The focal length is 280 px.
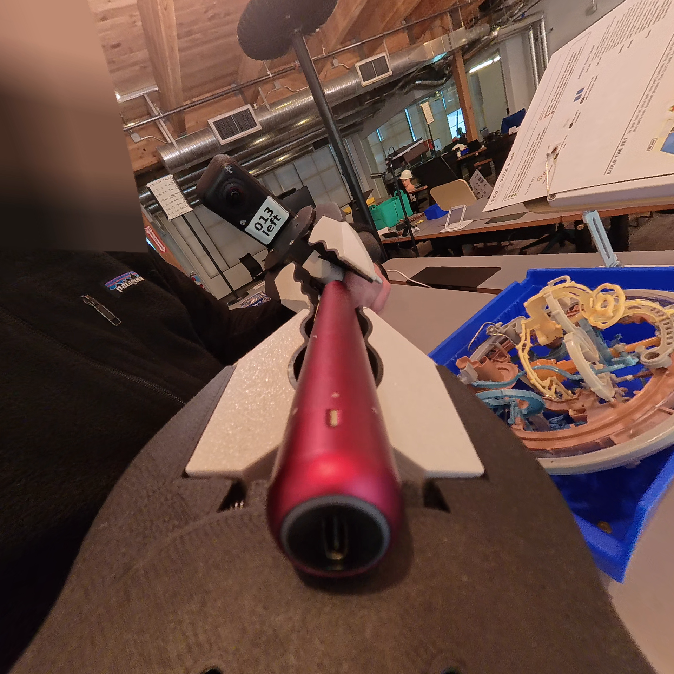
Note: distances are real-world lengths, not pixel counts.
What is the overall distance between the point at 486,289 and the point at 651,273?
12.74 inches

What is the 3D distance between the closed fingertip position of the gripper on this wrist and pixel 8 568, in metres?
0.24

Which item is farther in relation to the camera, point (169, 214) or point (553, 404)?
point (169, 214)

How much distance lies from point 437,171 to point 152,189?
7.777ft

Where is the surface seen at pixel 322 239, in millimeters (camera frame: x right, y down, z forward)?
(-11, -75, 216)

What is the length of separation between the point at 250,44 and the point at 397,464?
1.52 m

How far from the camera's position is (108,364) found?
25.9 cm

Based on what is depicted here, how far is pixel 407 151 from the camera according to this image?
2.28m

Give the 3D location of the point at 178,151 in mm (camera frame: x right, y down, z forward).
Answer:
(-2226, -2607, 3981)

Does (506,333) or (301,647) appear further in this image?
(506,333)

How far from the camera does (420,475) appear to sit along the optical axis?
2.49 inches

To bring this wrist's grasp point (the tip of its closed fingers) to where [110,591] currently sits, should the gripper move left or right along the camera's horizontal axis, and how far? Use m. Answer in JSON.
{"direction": "left", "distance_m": 0.037}

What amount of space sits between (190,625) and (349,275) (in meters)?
0.24

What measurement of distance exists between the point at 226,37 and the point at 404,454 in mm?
5217

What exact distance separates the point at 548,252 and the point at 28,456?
3.27m

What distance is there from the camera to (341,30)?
389.7 cm

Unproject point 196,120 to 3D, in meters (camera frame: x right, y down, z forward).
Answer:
(-2.149, -3.305, 4.311)

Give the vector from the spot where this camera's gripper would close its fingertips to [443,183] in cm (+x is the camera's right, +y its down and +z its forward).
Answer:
(80.7, -114.8, 198.3)

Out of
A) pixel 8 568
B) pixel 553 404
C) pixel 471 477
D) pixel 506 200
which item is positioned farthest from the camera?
pixel 506 200

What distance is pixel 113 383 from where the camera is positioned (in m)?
0.25

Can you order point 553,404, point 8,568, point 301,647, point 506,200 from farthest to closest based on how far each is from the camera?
1. point 506,200
2. point 553,404
3. point 8,568
4. point 301,647

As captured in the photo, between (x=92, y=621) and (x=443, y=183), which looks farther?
(x=443, y=183)

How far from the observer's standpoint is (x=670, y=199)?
0.31m

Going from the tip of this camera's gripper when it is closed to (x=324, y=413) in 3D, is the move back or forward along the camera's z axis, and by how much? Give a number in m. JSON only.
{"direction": "back", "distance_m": 0.102}

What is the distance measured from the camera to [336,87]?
15.276 feet

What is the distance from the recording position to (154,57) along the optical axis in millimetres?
3030

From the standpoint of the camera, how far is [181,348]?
34.2cm
